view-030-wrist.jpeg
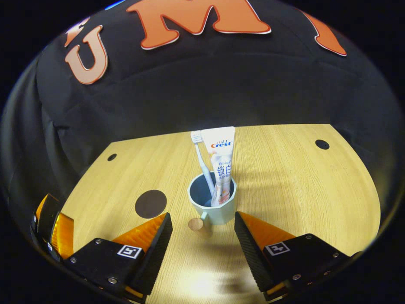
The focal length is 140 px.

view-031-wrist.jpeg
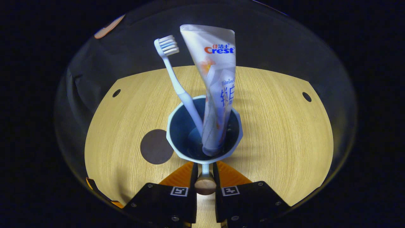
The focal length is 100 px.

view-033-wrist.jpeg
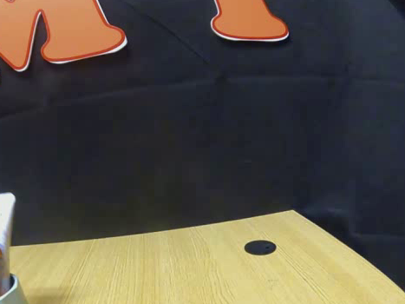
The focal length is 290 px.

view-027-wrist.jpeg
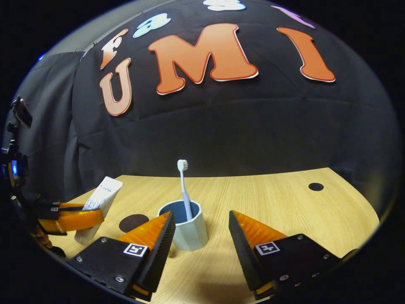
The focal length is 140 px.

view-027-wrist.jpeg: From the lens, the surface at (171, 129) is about 50 cm away.
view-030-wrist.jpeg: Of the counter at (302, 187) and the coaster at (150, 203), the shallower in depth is the counter.
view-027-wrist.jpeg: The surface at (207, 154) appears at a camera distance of 50 cm.
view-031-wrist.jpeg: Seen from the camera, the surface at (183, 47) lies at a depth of 27 cm.
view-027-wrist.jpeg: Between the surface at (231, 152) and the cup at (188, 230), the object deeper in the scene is the surface at (231, 152).
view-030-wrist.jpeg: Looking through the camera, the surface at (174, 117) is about 49 cm away.
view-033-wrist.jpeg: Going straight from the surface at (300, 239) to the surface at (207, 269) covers 18 cm.
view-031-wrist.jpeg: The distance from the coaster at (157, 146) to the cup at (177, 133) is 11 cm.
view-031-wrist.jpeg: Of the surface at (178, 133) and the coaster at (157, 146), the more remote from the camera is the coaster at (157, 146).
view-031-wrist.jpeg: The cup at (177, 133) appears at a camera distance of 13 cm.
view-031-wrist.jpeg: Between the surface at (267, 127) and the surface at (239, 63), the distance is 30 cm.
